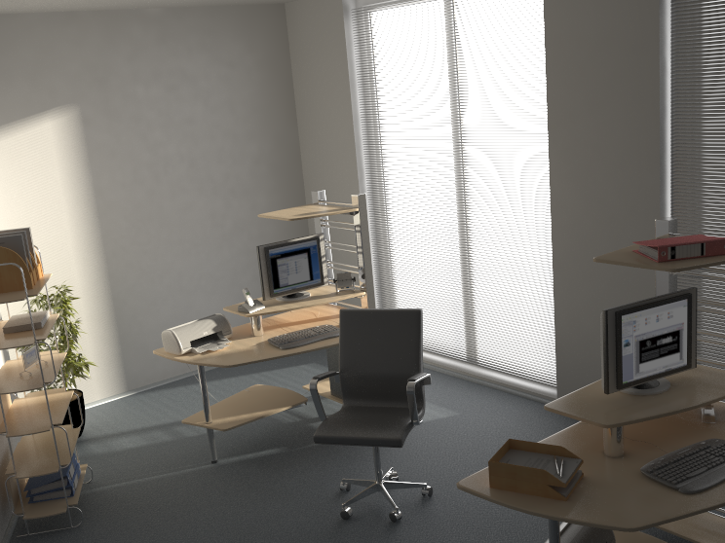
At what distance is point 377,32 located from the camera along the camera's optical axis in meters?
6.72

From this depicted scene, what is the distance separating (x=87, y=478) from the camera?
5.51m

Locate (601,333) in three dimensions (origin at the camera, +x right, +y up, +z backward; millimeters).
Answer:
(1015, -263, -3684)

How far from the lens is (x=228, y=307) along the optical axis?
5.89m

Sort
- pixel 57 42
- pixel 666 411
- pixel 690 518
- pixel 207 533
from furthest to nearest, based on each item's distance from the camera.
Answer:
pixel 57 42, pixel 207 533, pixel 690 518, pixel 666 411

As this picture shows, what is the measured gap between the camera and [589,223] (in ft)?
17.9

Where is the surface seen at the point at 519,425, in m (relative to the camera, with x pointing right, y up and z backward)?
(1.04, -1.02, -5.72)

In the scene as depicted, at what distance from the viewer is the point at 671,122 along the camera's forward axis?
4.96 metres

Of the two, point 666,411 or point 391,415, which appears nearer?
point 666,411

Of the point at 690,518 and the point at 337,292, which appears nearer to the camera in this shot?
the point at 690,518

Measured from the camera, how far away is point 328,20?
7.06m

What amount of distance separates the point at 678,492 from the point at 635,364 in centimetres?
66

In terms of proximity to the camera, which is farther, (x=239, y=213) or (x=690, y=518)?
(x=239, y=213)

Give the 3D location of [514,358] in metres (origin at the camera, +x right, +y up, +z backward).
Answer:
(1.10, -0.64, -6.31)

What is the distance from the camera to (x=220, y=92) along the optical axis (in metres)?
7.20

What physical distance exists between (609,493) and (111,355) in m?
4.64

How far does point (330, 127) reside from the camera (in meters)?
7.34

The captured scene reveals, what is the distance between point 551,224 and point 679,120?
3.60 ft

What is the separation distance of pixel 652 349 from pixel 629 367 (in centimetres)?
14

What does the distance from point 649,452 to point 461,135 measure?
11.1 feet

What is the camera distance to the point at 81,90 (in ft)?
21.2

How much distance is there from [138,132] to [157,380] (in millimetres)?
2034

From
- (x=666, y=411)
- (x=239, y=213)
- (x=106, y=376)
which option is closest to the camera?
(x=666, y=411)
